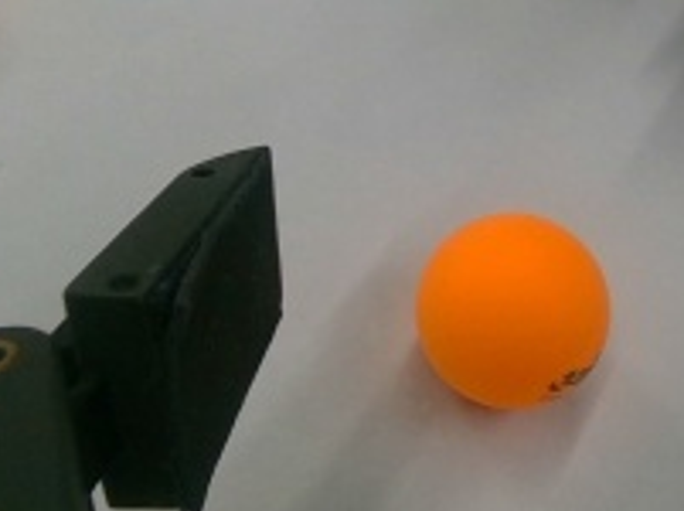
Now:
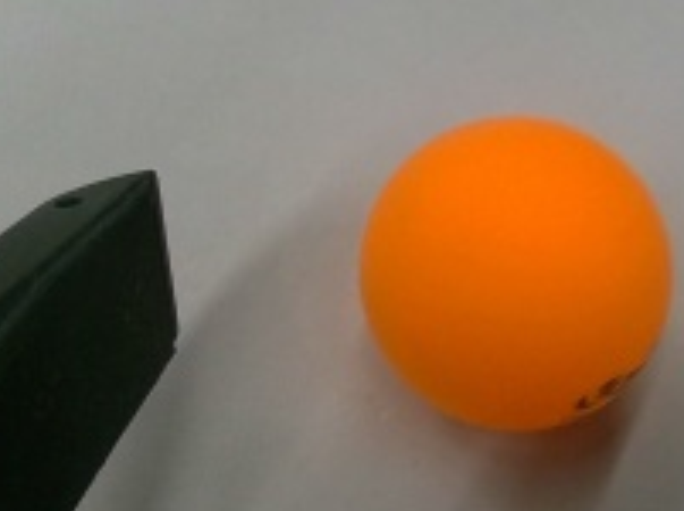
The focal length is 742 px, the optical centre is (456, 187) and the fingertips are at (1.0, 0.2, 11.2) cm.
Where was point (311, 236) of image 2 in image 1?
[376, 288]
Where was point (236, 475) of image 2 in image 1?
[331, 442]
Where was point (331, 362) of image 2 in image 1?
[389, 371]
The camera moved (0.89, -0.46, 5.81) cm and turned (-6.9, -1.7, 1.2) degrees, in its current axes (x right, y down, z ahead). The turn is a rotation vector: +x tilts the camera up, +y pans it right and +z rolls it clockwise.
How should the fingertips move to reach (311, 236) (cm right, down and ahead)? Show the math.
Match in image 1: (376, 288)
Lens distortion: small
With the camera's turn undone = (376, 288) rotated by (6.9, 1.7, -1.2) degrees = (400, 199)
Parallax in x = 400 − 311 = 89 px
Pixels from centre = 400 − 456 = -56 px
Depth = (focal length × move right − pixels from centre × move ahead) / parallax = (742 × 0.89 − (-56) × 5.81) / 89 = (660.38 − (-325.36)) / 89 = 985.74 / 89 = 11.1 cm
Right of the camera = (x − centre x) × depth / focal length = (311 − 456) × 11.1 / 742 = -2.2 cm
Down from the camera = (y − centre y) × depth / focal length = (236 − 187) × 11.1 / 742 = 0.7 cm
From the fingertips = (right, down, depth) − fingertips = (-2.2, 0.7, 11.1) − (1.0, 0.2, 11.2) = (-3.2, 0.5, -0.1) cm
Between the fingers? maybe
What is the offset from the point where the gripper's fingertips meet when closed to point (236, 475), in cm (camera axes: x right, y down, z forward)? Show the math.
Match in image 1: (331, 442)
Lens distortion: small
With the camera's turn undone = (331, 442) rotated by (6.9, 1.7, -1.2) degrees = (362, 347)
Parallax in y = 347 − 475 = -128 px
Pixels from centre = 347 − 187 = 160 px
Depth = (focal length × move down − pixels from centre × move ahead) / parallax = (742 × (-0.46) − 160 × 5.81) / (-128) = (-341.32 − 929.6) / (-128) = -1270.92 / (-128) = 9.9 cm
Right of the camera = (x − centre x) × depth / focal length = (236 − 456) × 9.9 / 742 = -2.9 cm
Down from the camera = (y − centre y) × depth / focal length = (475 − 187) × 9.9 / 742 = 3.8 cm
From the fingertips = (right, down, depth) − fingertips = (-2.9, 3.8, 9.9) − (1.0, 0.2, 11.2) = (-3.9, 3.6, -1.3) cm
Between the fingers? no
